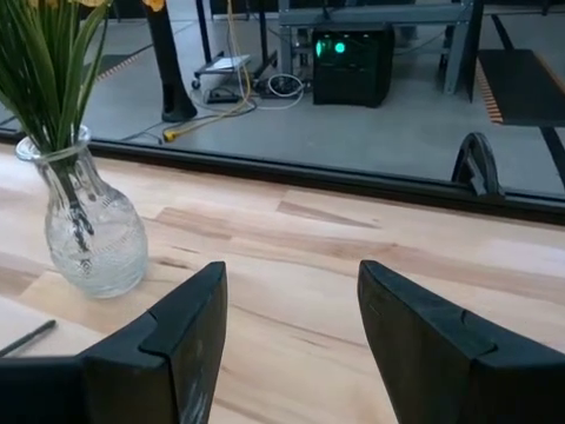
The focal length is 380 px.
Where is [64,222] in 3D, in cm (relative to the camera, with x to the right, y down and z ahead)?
(-15.8, 0.7, 26.5)

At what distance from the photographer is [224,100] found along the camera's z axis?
3.123 meters

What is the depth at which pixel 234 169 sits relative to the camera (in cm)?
44.8

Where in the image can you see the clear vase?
(95, 245)

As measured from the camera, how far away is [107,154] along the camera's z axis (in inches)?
19.98

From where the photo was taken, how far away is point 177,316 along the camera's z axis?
6.9 centimetres

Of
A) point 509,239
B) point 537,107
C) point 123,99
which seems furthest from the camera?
point 123,99

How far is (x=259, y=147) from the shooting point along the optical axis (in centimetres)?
241.3

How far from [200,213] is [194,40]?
13.490 ft

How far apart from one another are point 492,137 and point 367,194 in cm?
228.2

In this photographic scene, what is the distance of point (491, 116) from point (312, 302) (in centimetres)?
269.3

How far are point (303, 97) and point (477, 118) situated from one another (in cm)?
124.4

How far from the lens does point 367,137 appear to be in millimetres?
2428

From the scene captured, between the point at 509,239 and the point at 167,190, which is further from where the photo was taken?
the point at 167,190

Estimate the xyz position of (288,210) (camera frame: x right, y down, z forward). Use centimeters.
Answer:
(0.6, -0.2, 39.6)

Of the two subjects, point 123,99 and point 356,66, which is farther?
point 123,99

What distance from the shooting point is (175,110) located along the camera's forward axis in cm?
286.2

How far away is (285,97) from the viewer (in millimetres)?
3076
